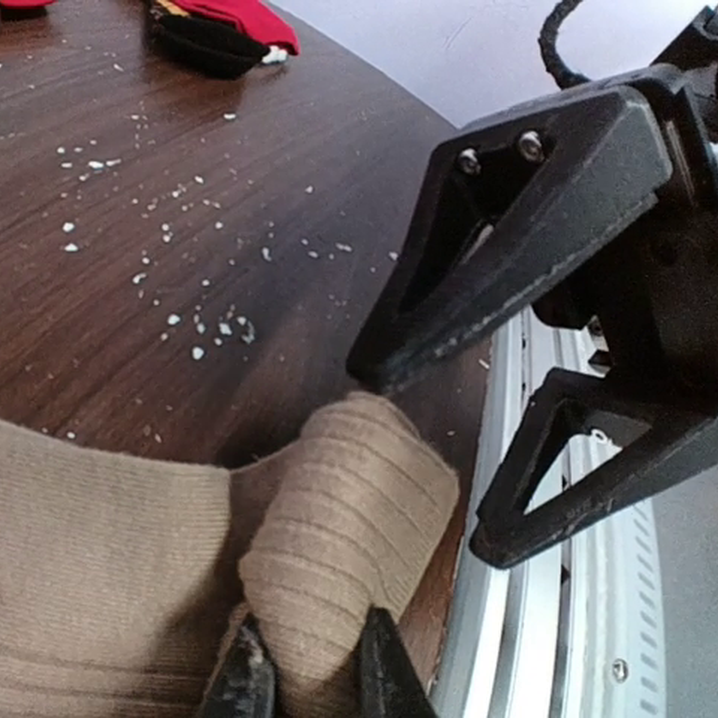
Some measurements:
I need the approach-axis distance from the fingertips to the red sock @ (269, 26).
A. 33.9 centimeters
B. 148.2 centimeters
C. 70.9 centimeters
A
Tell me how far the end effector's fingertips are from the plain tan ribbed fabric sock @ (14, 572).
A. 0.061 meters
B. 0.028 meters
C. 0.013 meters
A
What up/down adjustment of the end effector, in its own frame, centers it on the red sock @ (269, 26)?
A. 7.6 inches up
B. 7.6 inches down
A
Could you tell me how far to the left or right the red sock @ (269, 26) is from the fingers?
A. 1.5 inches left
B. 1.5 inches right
A
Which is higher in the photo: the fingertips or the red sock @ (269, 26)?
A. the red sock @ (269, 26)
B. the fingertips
A
